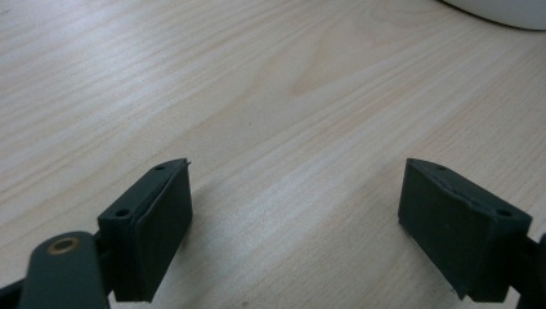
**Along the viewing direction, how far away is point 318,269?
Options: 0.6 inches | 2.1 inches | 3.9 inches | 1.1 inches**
3.9 inches

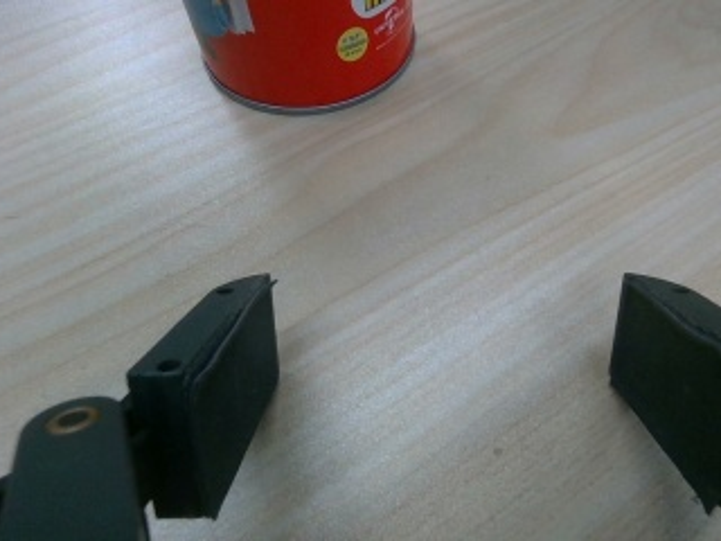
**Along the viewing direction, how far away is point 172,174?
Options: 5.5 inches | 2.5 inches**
5.5 inches

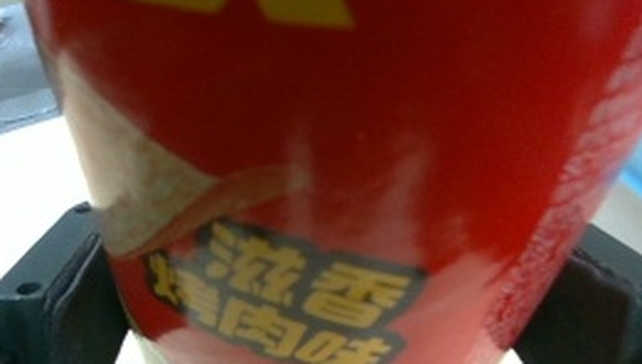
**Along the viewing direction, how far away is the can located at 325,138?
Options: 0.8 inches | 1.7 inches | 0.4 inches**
1.7 inches

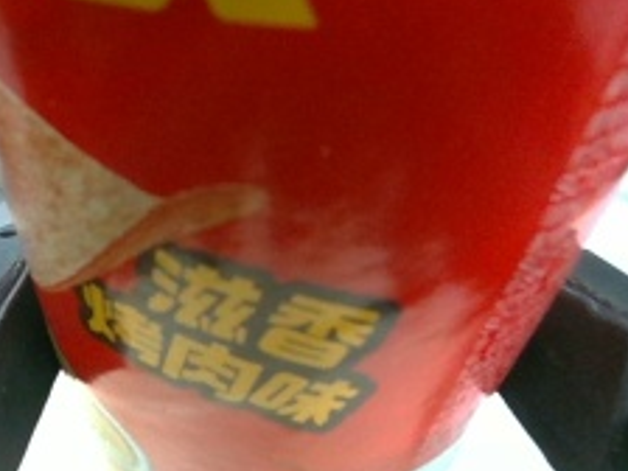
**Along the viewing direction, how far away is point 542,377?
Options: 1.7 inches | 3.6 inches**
3.6 inches

